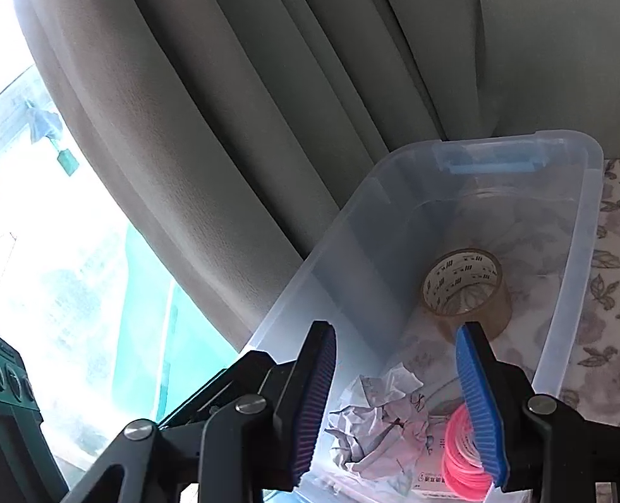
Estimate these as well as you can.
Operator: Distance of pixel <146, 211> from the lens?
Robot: 281 mm
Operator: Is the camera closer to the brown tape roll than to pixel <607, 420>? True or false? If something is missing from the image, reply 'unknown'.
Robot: False
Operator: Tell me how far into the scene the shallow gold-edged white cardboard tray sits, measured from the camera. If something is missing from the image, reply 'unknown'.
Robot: unknown
